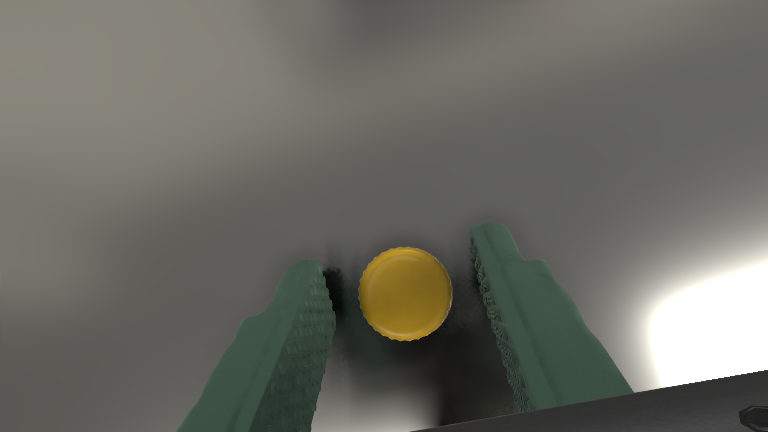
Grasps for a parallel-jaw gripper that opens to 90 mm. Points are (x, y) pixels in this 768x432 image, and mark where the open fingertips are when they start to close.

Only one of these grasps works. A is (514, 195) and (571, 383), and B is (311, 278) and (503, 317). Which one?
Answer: B

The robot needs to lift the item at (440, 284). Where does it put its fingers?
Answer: [[393, 217], [419, 370]]

